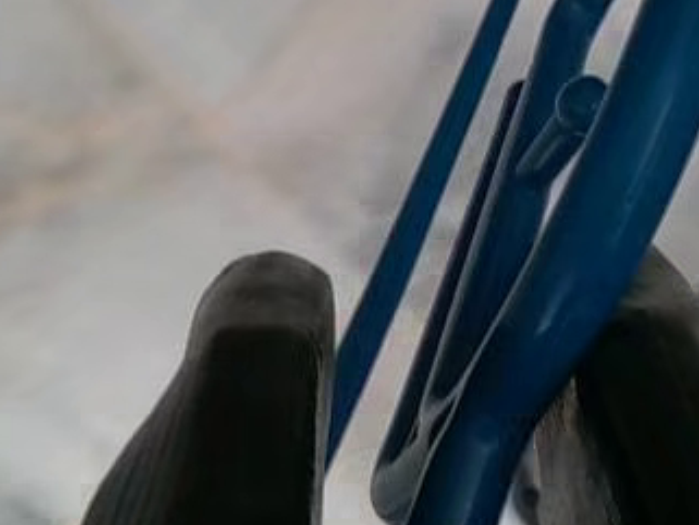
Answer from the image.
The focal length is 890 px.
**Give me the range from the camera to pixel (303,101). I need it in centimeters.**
roughly 61.1 centimeters

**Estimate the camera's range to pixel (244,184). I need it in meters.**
roughly 0.617 meters

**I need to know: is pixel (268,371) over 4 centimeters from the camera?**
yes

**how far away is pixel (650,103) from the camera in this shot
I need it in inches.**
roughly 2.6 inches

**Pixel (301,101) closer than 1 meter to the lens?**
yes

